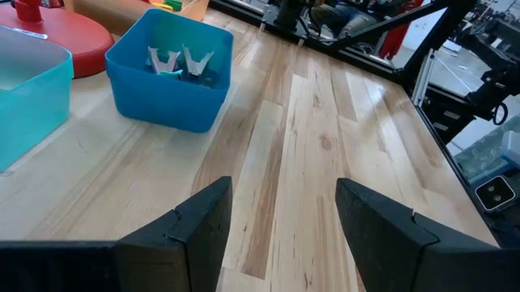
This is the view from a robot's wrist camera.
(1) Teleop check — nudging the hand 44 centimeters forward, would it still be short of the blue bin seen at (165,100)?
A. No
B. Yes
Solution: A.
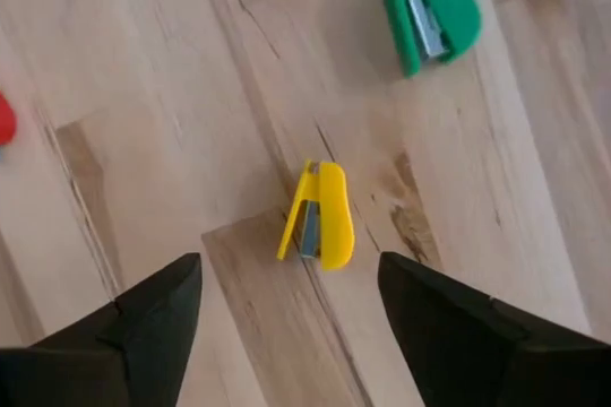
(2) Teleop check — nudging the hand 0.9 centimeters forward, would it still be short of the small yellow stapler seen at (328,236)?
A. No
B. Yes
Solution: B.
